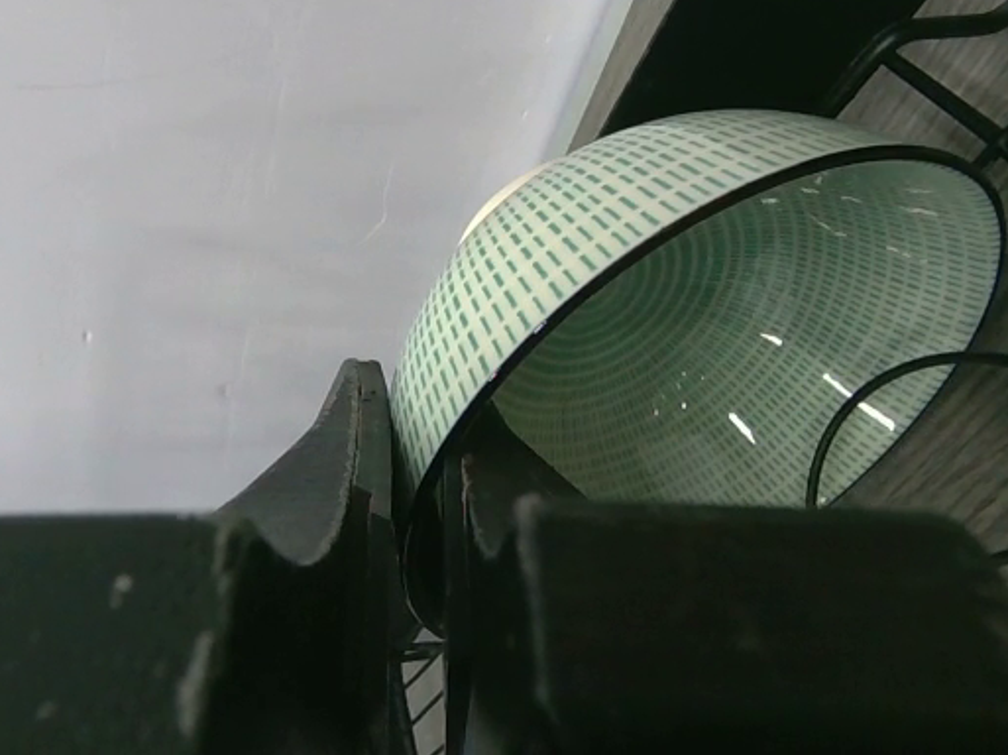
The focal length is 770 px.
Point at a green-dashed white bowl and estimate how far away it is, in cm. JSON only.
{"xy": [669, 309], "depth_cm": 16.9}
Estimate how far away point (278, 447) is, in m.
0.444
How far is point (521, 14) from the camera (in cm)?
29.9
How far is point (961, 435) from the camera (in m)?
0.155
